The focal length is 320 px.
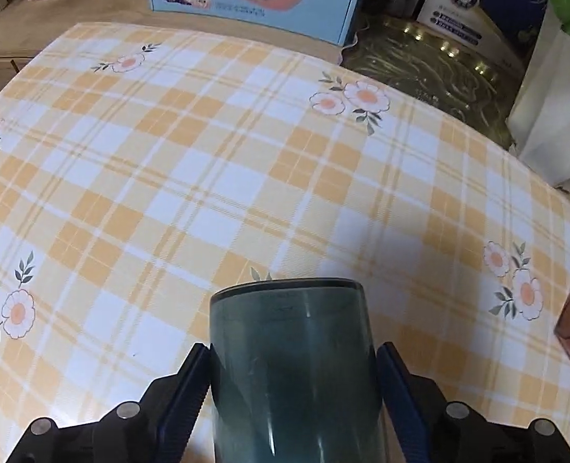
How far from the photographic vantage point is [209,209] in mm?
181

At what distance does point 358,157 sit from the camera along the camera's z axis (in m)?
0.21

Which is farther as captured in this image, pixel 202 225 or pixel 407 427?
pixel 202 225

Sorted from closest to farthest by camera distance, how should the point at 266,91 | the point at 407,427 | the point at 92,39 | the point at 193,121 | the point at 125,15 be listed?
the point at 407,427 → the point at 193,121 → the point at 266,91 → the point at 92,39 → the point at 125,15

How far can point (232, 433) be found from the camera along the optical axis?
0.08 metres

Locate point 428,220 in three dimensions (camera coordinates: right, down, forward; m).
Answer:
(0.094, -0.009, 0.196)

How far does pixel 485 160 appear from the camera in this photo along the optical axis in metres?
0.23

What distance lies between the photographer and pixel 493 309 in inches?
6.87

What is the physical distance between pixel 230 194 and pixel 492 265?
0.18 meters

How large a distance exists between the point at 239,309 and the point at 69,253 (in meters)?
0.13

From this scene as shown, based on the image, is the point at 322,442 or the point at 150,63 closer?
the point at 322,442

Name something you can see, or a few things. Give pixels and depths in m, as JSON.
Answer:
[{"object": "table", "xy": [190, 189], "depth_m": 0.185}, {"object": "smoky blue-grey cup", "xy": [299, 413], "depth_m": 0.079}]

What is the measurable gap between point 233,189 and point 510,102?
1.283ft

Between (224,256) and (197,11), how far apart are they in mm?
343

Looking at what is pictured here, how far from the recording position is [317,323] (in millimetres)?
92

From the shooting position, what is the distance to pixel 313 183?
19.7 cm

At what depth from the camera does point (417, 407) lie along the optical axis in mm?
69

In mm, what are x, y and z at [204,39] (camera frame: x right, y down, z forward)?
(-76, -184, 259)
